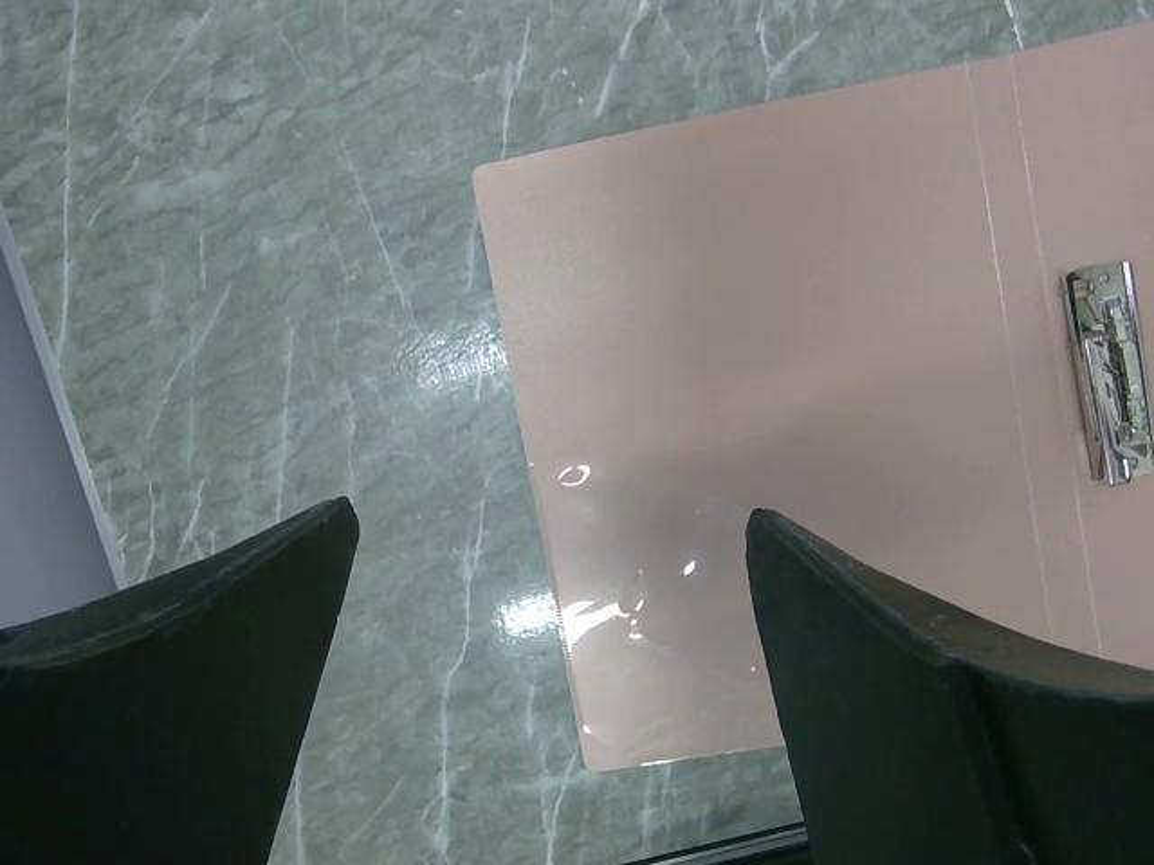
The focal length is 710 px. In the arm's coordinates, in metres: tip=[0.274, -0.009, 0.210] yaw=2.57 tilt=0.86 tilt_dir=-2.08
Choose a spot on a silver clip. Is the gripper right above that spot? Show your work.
Silver clip: at (1100, 292)
Where the gripper would land: (597, 464)
Gap right in the picture ≈ 0.232 m
Gap up in the picture ≈ 0.083 m
Picture right, in the arm's axes = (cos(yaw), sin(yaw)) = (cos(2.57), sin(2.57)) = (-0.841, 0.541)
Picture up, in the arm's axes = (-sin(yaw), cos(yaw)) = (-0.541, -0.841)
Move = gap right · picture right + gap up · picture up = 0.232 · (-0.841, 0.541) + 0.083 · (-0.541, -0.841) = (-0.240, 0.056) m
New position = tip + move = (0.274, -0.009) + (-0.240, 0.056) = (0.034, 0.047) m
Length of the move = √((-0.240)² + 0.056²) = 0.246 m
Lined up (within 0.02 m)? 0.246 ≥ 0.02, so no
